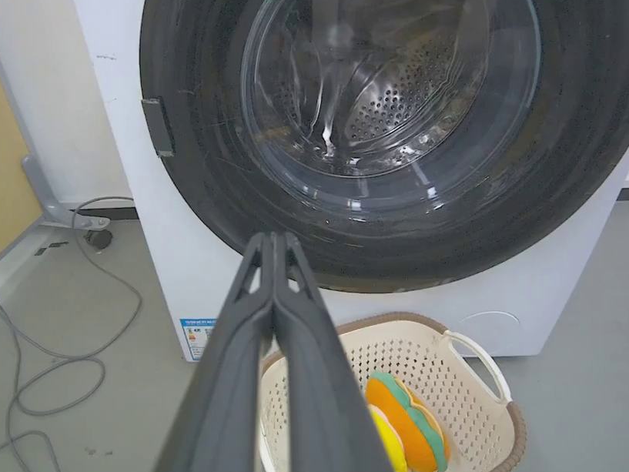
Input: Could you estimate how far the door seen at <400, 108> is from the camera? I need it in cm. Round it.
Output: 46 cm
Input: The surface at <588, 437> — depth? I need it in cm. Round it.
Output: 58 cm
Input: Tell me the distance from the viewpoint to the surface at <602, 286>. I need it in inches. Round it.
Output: 33 in
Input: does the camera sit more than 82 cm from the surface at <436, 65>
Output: No
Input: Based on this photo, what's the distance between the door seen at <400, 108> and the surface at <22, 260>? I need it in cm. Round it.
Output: 106 cm
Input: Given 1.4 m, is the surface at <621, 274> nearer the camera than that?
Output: Yes
